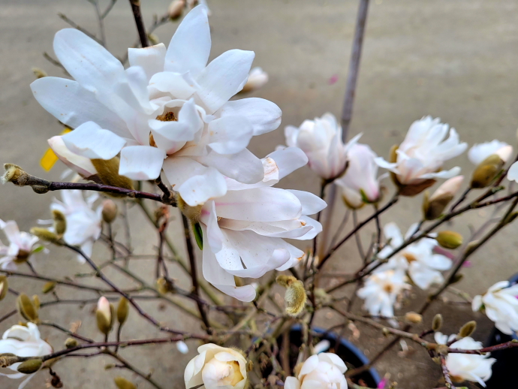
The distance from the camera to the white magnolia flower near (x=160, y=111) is 0.179 m.
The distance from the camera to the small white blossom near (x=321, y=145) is 0.297 m.
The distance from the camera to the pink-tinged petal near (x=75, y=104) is 0.178 m.
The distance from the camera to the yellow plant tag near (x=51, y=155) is 0.287 m.
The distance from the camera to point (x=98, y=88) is 0.174 m.
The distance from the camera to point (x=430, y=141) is 0.293 m.
